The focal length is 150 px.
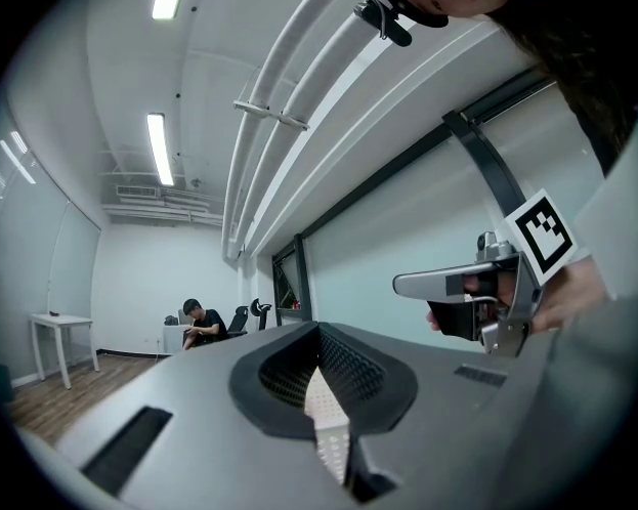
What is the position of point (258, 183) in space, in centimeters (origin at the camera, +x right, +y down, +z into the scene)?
(-50.1, -58.7, 115.3)

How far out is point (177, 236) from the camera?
253.0 centimetres

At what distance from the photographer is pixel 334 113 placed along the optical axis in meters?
0.686

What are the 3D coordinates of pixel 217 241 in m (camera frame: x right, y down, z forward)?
(-2.240, -0.290, 3.045)

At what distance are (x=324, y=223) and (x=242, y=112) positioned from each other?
1.781 meters

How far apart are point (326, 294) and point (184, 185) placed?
329.2 cm

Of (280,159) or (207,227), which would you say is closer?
(280,159)

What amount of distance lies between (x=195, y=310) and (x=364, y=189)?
237.9 cm

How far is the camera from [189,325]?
214.1 centimetres

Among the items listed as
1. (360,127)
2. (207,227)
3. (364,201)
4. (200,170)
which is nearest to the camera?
(360,127)

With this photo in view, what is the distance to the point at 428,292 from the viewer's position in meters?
0.131

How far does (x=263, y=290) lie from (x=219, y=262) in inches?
57.09

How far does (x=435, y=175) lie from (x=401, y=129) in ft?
1.011

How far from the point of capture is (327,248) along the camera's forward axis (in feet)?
4.812

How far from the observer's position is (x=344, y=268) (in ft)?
4.121

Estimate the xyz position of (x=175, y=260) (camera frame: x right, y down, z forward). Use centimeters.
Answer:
(-283.4, 14.1, 240.9)

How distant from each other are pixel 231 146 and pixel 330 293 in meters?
2.436

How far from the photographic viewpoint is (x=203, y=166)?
200.4cm

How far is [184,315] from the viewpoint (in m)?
2.142

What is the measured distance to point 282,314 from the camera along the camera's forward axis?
227.5cm

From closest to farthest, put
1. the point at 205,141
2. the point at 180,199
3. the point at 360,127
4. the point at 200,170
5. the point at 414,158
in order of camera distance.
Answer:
the point at 360,127 → the point at 414,158 → the point at 205,141 → the point at 200,170 → the point at 180,199

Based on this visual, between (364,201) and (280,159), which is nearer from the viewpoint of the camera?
(280,159)

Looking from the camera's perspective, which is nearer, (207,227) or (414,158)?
(414,158)
